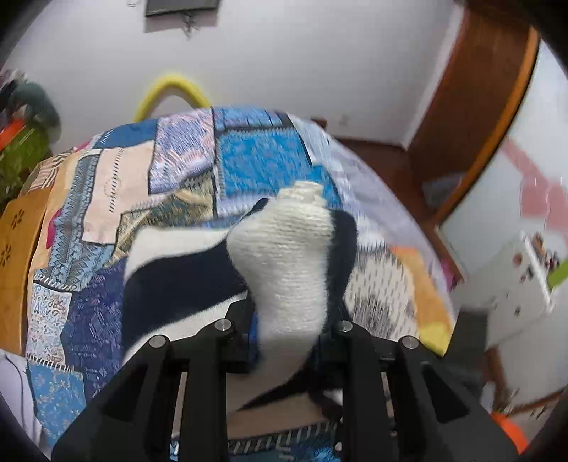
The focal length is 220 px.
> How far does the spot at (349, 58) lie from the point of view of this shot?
~114.1 centimeters
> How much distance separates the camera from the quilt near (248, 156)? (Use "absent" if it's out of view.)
~50.0 centimeters
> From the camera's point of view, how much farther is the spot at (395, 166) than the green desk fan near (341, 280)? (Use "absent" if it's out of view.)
absent
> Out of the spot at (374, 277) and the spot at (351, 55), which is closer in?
the spot at (374, 277)
